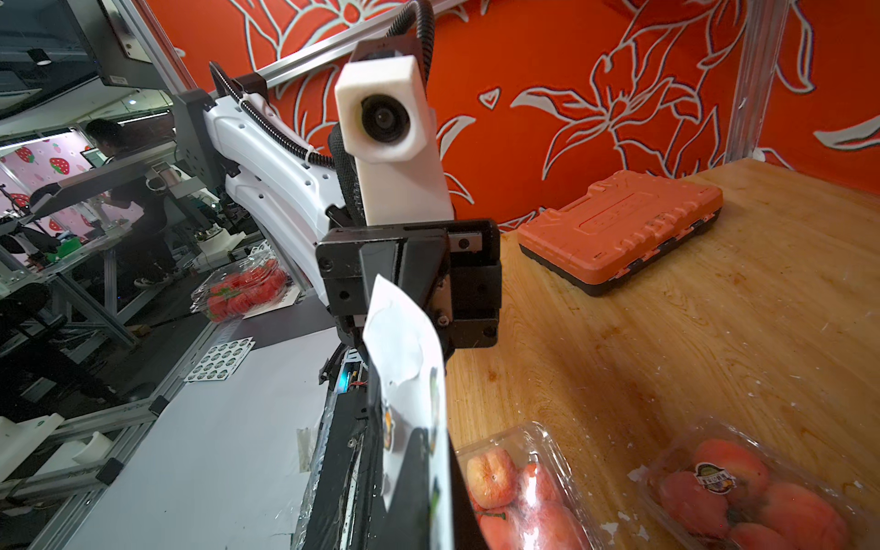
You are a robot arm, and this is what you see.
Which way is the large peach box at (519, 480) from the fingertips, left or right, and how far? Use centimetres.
right by 7 centimetres

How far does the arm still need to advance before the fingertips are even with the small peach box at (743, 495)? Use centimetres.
7 centimetres

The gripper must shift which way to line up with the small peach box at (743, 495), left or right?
right

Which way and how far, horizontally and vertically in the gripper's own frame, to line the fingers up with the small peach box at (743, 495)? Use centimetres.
right by 23 centimetres, down by 16 centimetres

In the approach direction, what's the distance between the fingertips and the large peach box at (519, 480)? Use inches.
4 inches

